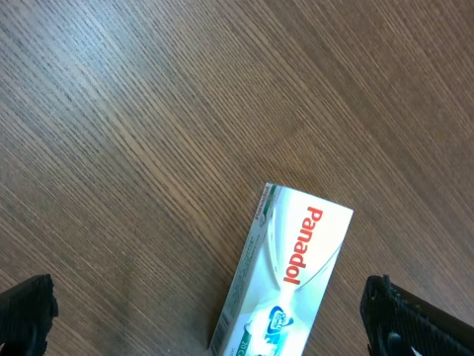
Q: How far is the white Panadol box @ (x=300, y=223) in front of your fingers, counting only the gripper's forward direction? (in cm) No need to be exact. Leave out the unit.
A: 9
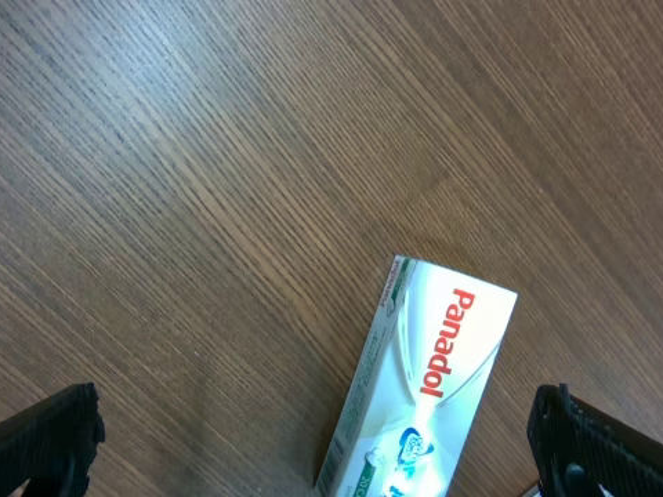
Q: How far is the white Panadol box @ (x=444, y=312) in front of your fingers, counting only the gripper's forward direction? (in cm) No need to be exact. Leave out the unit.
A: 9
